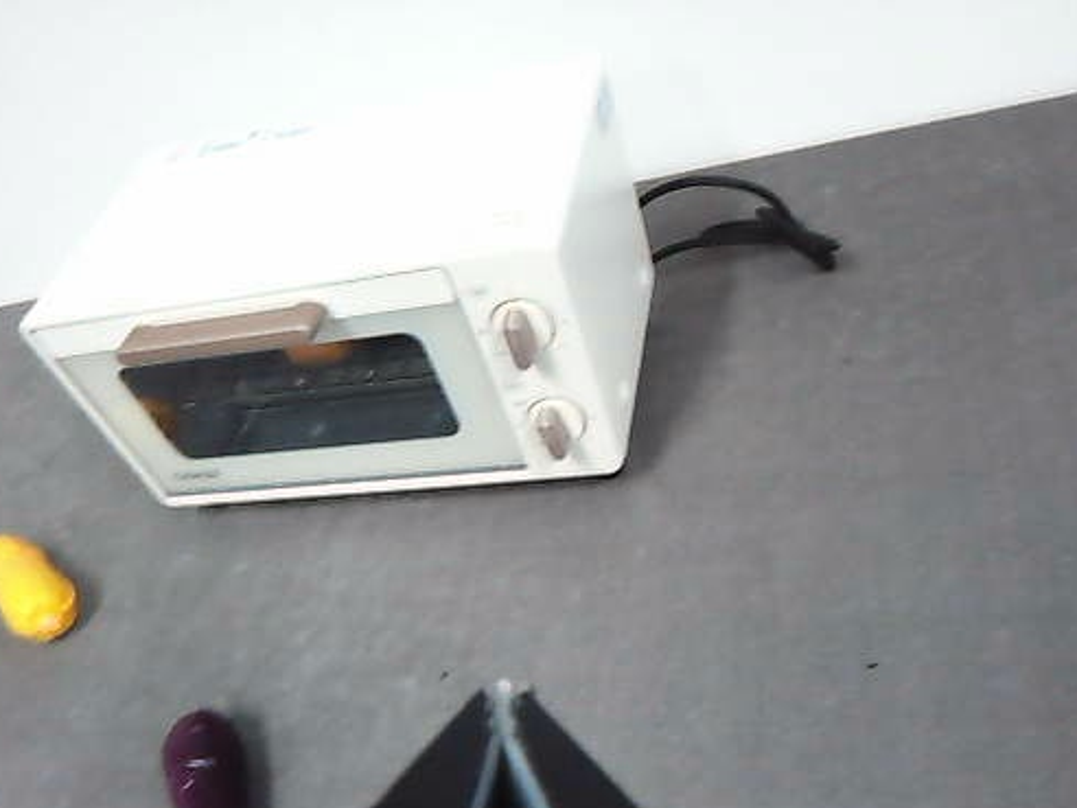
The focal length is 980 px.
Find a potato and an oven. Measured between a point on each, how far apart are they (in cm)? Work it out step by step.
Potato: at (314, 353), depth ≈ 60.2 cm
Oven: at (366, 307), depth ≈ 56.3 cm
Offset in the image plane ≈ 4.2 cm
Depth offset = 60.2 - 56.3 = 3.9 cm
Total distance = √(offset in the image plane² + depth offset²) = √(4.2² + 3.9²) = 5.7 cm
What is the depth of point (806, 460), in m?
0.63
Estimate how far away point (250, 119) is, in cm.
88.2
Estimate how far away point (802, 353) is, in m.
0.69
